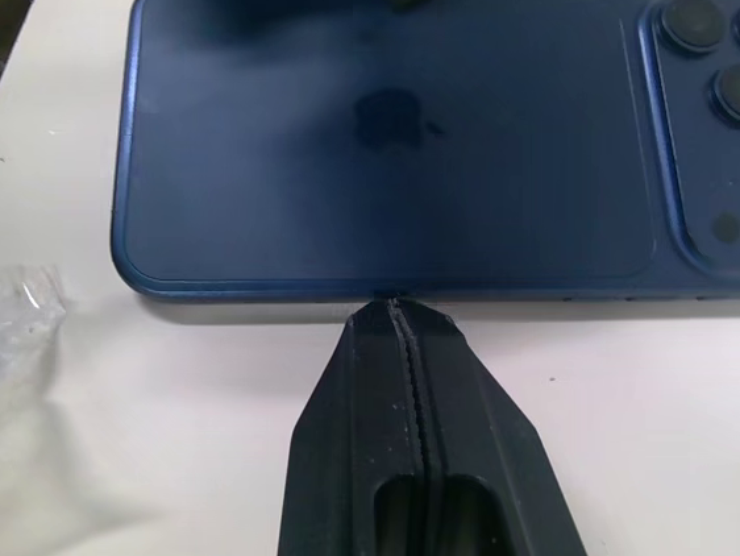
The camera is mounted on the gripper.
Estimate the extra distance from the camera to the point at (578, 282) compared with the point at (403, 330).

0.02 m.

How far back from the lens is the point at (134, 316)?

0.11 m.

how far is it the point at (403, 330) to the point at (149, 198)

0.06 m.

